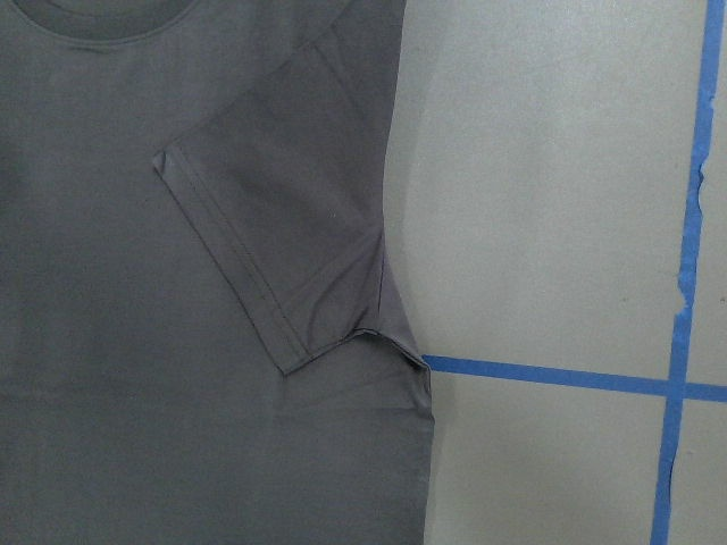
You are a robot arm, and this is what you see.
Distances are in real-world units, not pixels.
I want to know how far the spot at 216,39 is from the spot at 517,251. Approx. 24.7cm.
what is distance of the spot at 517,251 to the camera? Approx. 33.1cm.
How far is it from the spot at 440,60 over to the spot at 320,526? Approx. 31.5cm.
